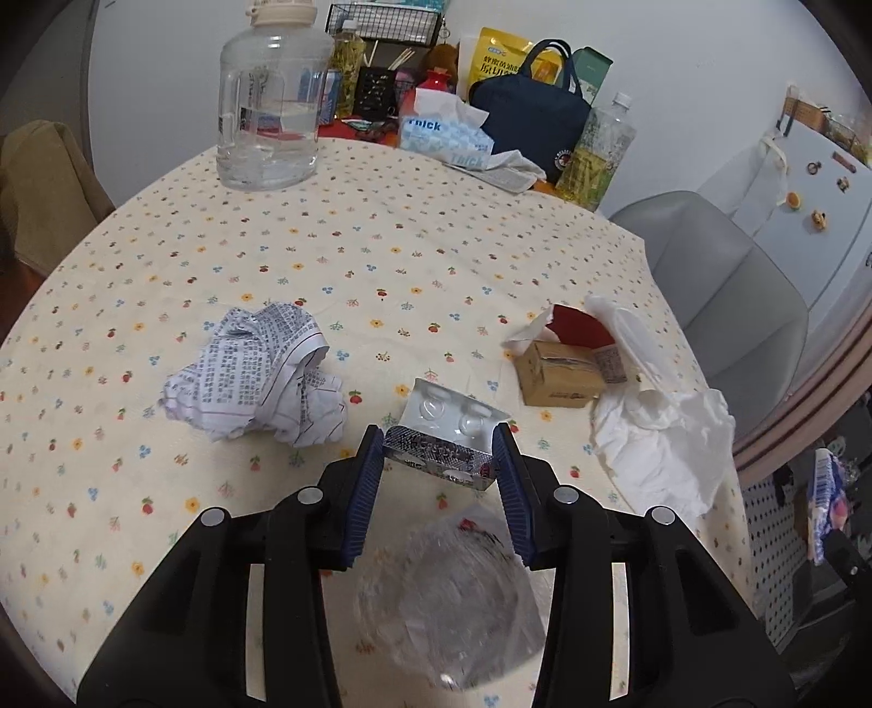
Tell which is farther away: the paper at (255,377) or the small brown box at (558,374).
the small brown box
Ignore everything else; how wide is the small brown box at (558,374)?
3.8 centimeters
